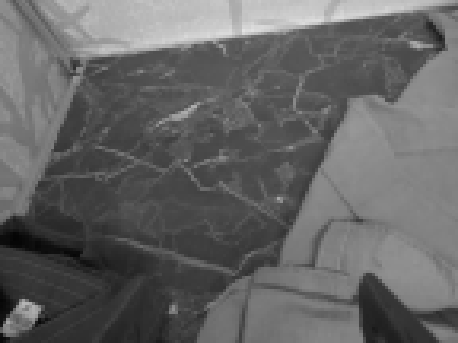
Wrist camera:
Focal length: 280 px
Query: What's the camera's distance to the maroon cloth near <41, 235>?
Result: ~33.5 centimetres
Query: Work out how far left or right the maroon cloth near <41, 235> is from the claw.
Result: 25.5 centimetres to the left
